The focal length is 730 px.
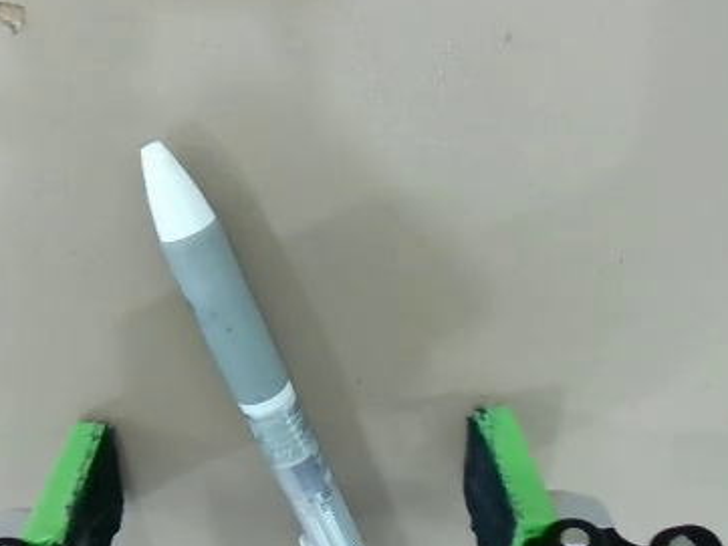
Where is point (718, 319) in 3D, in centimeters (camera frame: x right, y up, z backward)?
(8.2, -1.1, -15.6)

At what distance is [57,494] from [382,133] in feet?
0.278

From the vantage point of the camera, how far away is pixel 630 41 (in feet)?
0.418

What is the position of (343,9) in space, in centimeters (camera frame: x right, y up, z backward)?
(-0.3, 4.4, -11.8)

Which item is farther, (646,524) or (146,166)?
(646,524)

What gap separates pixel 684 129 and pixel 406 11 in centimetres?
6.2

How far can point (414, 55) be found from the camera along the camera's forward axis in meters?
0.123

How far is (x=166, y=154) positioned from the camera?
0.116m

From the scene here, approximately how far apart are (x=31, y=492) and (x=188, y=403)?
4.5 centimetres

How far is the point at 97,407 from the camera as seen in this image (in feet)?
0.460

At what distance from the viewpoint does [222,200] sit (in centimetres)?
12.7

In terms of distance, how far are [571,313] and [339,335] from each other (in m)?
0.048

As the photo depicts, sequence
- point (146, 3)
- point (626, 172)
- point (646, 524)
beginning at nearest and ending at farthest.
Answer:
point (146, 3), point (626, 172), point (646, 524)

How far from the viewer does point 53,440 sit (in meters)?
0.142

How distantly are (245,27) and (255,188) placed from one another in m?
0.028

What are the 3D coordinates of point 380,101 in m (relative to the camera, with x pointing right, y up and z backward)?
(0.003, 0.030, -0.125)

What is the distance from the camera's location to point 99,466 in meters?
0.129

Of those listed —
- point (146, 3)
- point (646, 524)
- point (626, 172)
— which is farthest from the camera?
point (646, 524)

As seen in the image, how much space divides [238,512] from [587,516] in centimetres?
7.8

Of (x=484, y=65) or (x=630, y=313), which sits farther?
(x=630, y=313)

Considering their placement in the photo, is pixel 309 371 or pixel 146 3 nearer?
pixel 146 3

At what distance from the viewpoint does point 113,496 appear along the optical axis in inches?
5.35

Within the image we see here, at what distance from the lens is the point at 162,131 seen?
0.396ft
